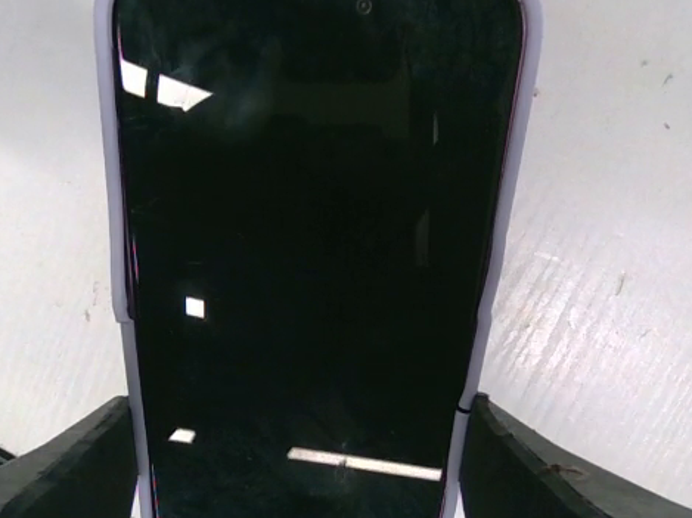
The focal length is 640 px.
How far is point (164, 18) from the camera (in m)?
0.107
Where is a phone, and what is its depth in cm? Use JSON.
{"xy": [317, 98], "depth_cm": 11.3}
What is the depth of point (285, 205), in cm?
12.1
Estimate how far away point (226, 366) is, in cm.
13.6
